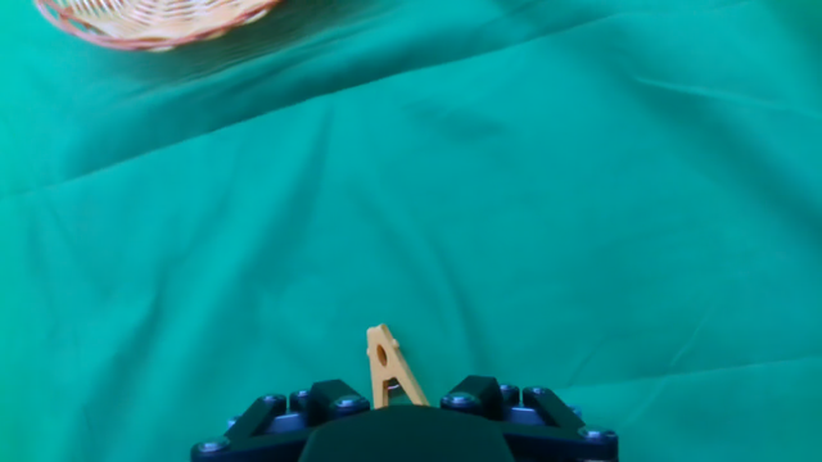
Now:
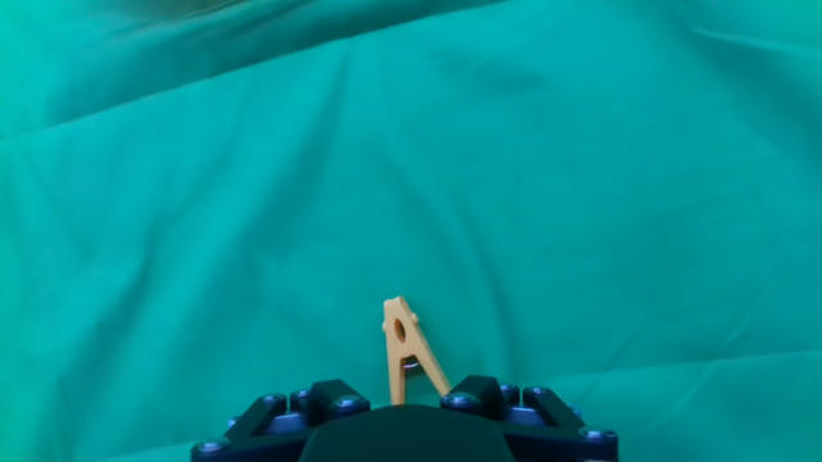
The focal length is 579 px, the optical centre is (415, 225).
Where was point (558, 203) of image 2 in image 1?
[519, 236]
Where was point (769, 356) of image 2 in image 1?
[713, 370]
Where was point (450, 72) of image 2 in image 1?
[420, 122]
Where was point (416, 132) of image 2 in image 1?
[393, 176]
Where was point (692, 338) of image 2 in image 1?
[643, 355]
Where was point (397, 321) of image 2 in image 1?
[379, 347]
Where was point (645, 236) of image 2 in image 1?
[598, 264]
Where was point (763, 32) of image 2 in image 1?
[697, 78]
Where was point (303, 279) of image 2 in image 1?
[296, 310]
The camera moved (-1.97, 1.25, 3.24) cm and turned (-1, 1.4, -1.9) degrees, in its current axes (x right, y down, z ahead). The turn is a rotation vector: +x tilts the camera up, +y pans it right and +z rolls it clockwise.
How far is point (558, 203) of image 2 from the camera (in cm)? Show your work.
Same point in image 1: (519, 236)
Lens distortion: small
Without the rotation = (519, 236) rotated by (1, -1.4, 1.9) degrees = (504, 229)
Shift in x = 504 - 558 = -54 px
Pixels from centre = 504 - 415 = 89 px
Depth = (focal length × move right - pixels from centre × move ahead) / shift = (579 × (-1.97) - 89 × 3.24) / (-54) = (-1140.63 - 288.36) / (-54) = -1428.99 / (-54) = 26.5 cm
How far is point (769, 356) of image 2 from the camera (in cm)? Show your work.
Same point in image 1: (713, 370)
Lens distortion: small
Without the rotation = (713, 370) rotated by (1, -1.4, 1.9) degrees = (689, 367)
Shift in x = 689 - 769 = -80 px
Pixels from centre = 689 - 415 = 274 px
Depth = (focal length × move right - pixels from centre × move ahead) / shift = (579 × (-1.97) - 274 × 3.24) / (-80) = (-1140.63 - 887.76) / (-80) = -2028.39 / (-80) = 25.4 cm
